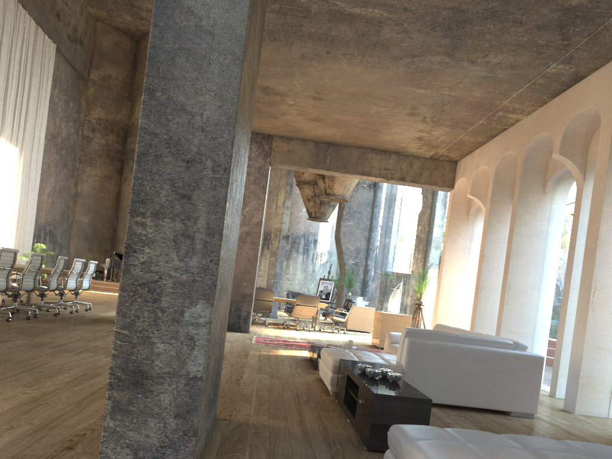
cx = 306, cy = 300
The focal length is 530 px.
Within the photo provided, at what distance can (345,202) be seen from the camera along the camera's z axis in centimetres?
1520

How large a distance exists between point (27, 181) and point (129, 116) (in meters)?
7.83

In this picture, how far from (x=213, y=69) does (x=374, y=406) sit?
208 centimetres

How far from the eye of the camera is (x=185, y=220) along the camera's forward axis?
2.47m

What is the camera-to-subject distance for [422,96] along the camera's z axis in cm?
734

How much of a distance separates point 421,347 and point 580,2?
11.3 ft

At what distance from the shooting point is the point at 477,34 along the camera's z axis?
5.54m

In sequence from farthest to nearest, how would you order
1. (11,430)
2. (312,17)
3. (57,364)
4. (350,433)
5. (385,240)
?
(385,240), (312,17), (57,364), (350,433), (11,430)

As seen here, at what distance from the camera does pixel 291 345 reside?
8.93 meters

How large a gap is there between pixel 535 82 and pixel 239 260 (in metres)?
5.82

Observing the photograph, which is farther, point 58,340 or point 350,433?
point 58,340

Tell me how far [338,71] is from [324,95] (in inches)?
36.1

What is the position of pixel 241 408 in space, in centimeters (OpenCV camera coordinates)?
(-49, 82, 397)

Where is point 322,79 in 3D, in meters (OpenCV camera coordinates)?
(0.22, -3.03, 7.18)

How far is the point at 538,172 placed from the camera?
24.8ft

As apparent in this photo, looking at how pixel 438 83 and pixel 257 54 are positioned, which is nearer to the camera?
pixel 257 54

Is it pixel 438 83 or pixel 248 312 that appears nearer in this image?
pixel 438 83

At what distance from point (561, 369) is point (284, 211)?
10933mm

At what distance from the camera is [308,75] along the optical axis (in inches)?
280

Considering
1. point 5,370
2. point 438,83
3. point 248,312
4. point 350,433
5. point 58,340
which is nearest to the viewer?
point 350,433

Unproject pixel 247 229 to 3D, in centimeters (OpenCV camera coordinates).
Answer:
(-113, -136, 1011)

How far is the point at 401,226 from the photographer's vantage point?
40258 millimetres

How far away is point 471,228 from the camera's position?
10.5 m
